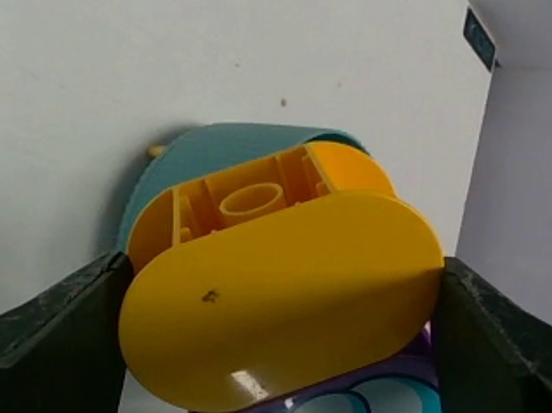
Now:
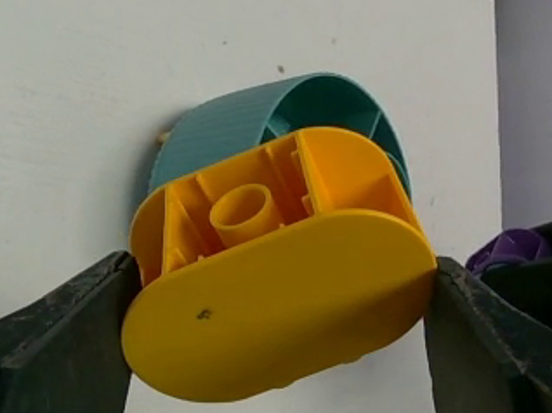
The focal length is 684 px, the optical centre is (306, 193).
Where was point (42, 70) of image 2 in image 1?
[50, 56]
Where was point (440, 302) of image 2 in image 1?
on the gripper
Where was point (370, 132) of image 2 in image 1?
hidden
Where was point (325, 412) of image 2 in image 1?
out of view
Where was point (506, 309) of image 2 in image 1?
on the gripper
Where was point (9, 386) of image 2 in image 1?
on the gripper
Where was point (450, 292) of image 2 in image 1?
on the gripper
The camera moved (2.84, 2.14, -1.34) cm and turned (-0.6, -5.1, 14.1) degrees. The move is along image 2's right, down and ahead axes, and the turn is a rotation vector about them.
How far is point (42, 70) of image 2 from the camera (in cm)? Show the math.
Same point in image 1: (50, 56)
Lens distortion: small
Without the rotation = (50, 56) rotated by (0.6, 5.1, -14.1) degrees = (91, 110)
Parallax in x = 91 − 42 = 49 px
Pixels from centre = 91 − 306 = -215 px
Depth = (focal length × move right − pixels from centre × move ahead) / parallax = (684 × 2.84 − (-215) × (-1.34)) / 49 = (1942.56 − 288.1) / 49 = 1654.46 / 49 = 33.8 cm
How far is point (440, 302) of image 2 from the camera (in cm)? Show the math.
Same point in image 1: it moves with the camera, so can't triangulate
Depth ≈ 12.8 cm
